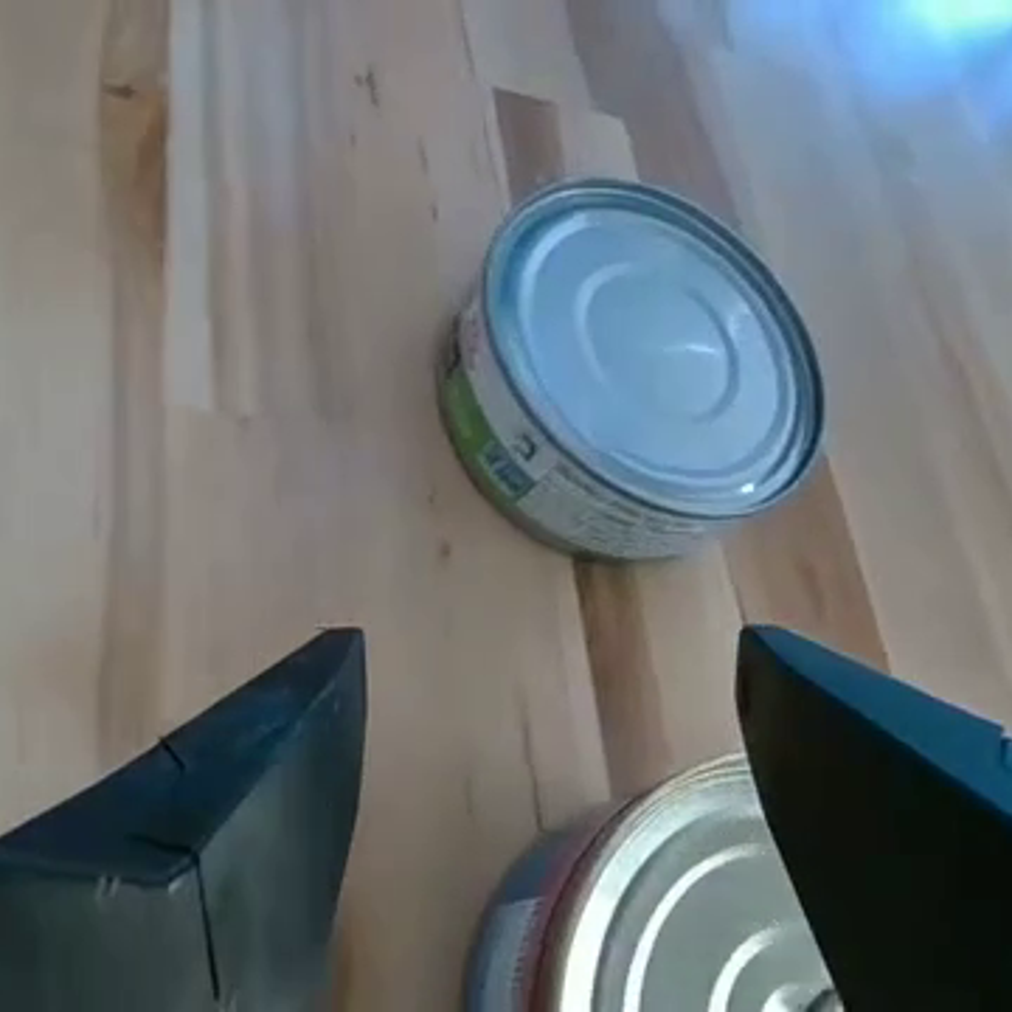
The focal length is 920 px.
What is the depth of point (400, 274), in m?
0.22
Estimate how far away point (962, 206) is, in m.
0.34
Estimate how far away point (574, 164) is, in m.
0.26
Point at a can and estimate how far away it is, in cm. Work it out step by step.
Position in the image: (625, 375)
Edges: (526, 200), (710, 535)
Apparent size = √((710 - 526)² + (535 - 200)²) = 382 px
True size ≈ 8.2 cm
Depth = focal length · true size / apparent size = 920 · 8.2 / 382 = 19.7 cm
